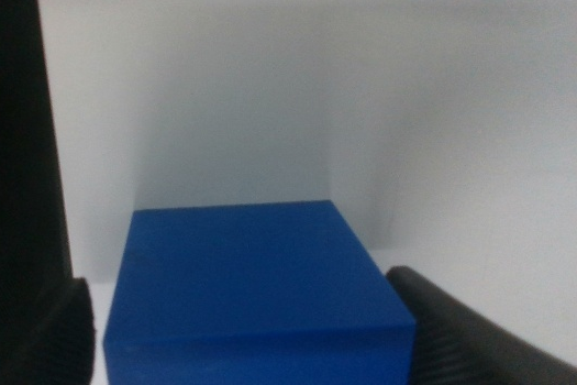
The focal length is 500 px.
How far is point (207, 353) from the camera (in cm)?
8.9
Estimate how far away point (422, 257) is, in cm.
14.9
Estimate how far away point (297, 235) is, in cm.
12.5
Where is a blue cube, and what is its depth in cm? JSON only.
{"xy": [258, 303], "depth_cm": 9.7}
